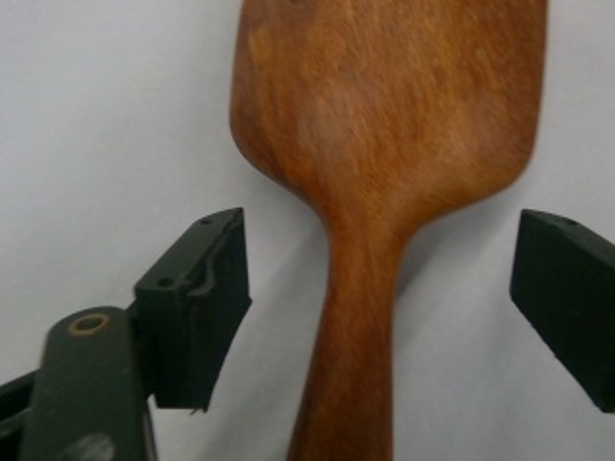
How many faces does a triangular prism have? A triangular prism has five faces.
Give me the depth of the spot at pixel (354, 317). 7.9cm
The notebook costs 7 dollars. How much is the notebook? 7 dollars
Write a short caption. Wooden spatula between gripper jaws
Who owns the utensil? The photo can't tell me who owns it.
Checking: how far is the spot at pixel (302, 102) from the spot at pixel (354, 317)? 4.5cm
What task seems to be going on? Grasping a wooden utensil
